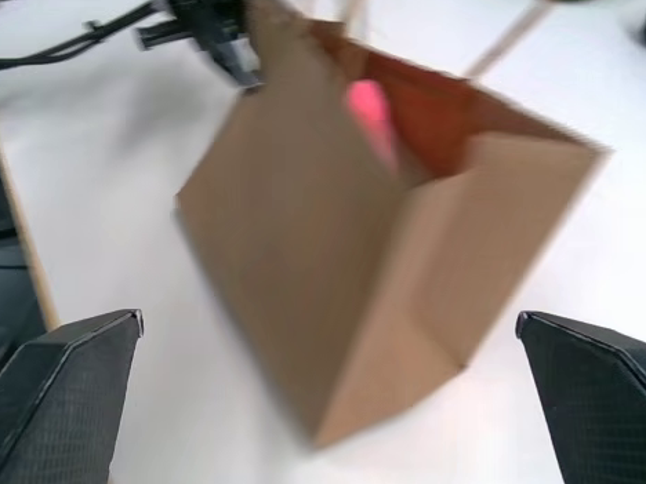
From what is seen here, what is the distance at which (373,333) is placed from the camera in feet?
0.679

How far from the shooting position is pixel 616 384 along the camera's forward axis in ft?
0.241

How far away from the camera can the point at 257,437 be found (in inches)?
9.91

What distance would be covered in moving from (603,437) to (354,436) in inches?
7.57

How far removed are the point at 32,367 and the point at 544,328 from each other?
3.17 inches

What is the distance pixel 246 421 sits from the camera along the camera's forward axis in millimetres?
257

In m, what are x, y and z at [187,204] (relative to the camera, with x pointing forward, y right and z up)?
(0.330, -0.082, 0.023)

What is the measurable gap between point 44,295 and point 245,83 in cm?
16.3

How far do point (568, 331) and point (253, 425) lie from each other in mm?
198

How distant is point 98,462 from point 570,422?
70 millimetres

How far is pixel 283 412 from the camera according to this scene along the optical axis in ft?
0.856

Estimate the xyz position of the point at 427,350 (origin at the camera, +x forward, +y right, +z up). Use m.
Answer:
(0.238, 0.045, -0.047)

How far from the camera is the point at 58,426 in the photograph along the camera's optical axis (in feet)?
0.207

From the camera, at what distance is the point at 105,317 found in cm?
9.5

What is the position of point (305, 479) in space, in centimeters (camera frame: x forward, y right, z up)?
(24.1, -0.8, -10.7)

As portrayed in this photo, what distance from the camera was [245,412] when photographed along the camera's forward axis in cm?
26.0

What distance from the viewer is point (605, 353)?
3.02 inches
